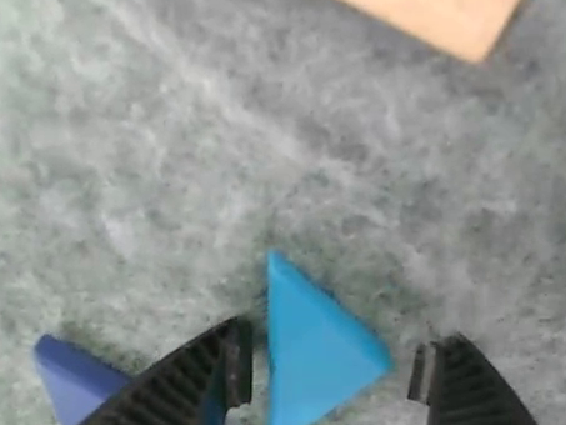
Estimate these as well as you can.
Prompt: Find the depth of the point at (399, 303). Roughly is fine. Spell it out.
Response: Four inches.

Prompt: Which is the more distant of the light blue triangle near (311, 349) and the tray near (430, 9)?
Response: The light blue triangle.

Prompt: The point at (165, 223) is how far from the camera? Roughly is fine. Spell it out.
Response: Four inches.

